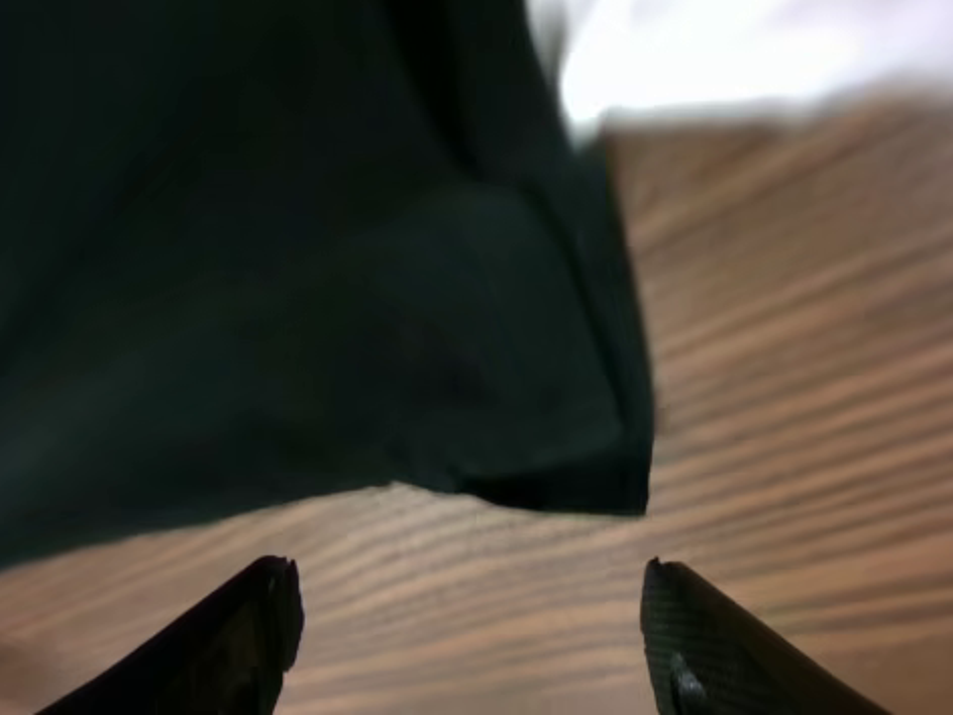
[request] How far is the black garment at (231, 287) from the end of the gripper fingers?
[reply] 0.088 metres
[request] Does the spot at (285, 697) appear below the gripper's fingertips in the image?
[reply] yes
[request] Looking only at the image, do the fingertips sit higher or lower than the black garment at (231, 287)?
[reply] lower
